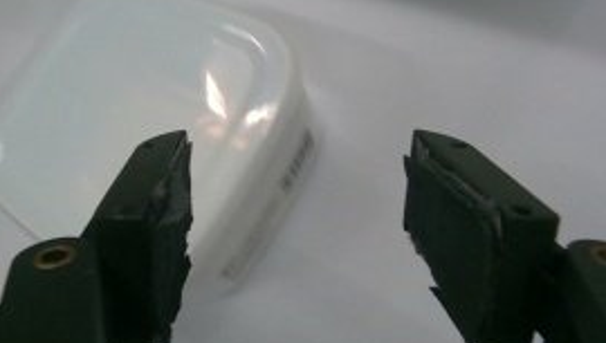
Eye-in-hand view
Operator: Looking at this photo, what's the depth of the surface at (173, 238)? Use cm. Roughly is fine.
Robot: Depth: 8 centimeters.
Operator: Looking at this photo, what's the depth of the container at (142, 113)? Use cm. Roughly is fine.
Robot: Depth: 18 centimeters.
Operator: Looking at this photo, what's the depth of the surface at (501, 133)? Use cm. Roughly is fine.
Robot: Depth: 21 centimeters.
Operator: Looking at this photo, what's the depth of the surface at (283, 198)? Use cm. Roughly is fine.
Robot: Depth: 20 centimeters.
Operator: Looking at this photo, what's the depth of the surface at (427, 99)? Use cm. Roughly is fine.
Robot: Depth: 22 centimeters.
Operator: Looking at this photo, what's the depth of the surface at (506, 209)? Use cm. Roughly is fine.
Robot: Depth: 7 centimeters.
